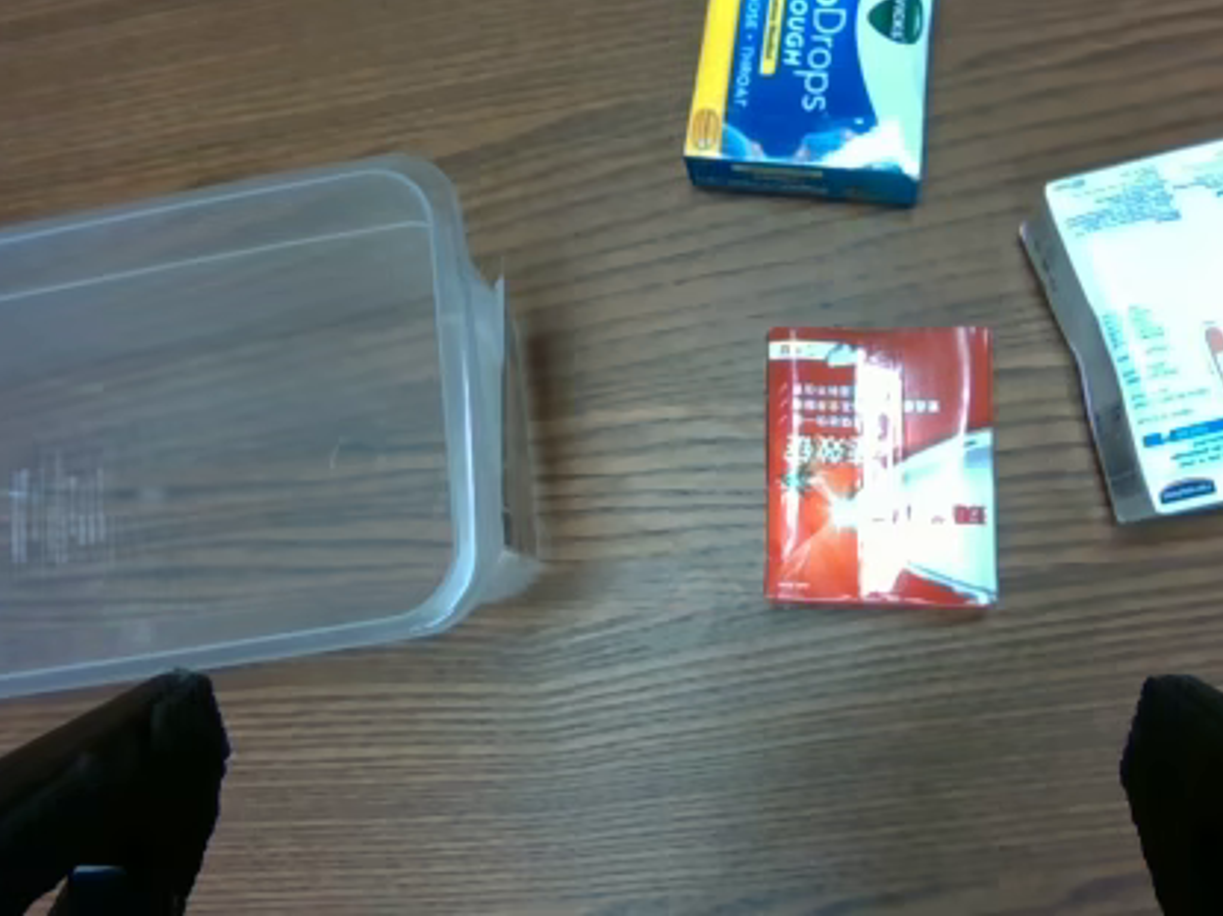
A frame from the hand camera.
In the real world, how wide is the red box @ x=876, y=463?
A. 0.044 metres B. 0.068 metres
B. 0.068 metres
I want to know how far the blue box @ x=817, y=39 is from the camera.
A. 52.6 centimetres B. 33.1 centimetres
B. 33.1 centimetres
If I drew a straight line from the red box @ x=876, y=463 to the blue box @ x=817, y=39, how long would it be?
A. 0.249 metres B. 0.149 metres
B. 0.149 metres
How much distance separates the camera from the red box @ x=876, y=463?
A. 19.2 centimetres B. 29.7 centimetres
B. 29.7 centimetres
